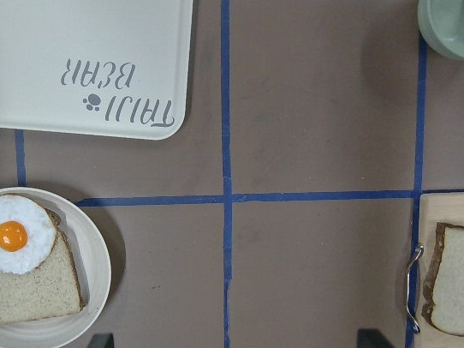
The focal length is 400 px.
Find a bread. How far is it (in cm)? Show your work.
Location: (450, 281)
Edges: (449, 224), (449, 333)
Apparent span = 333 - 224 = 109 px
Actual span ≈ 13.8 cm
Depth = focal length × actual span / apparent span = 400 × 13.8 / 109 = 50.6 cm
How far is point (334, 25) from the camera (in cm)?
46.7
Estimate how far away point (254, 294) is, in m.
0.503
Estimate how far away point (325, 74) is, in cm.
47.3
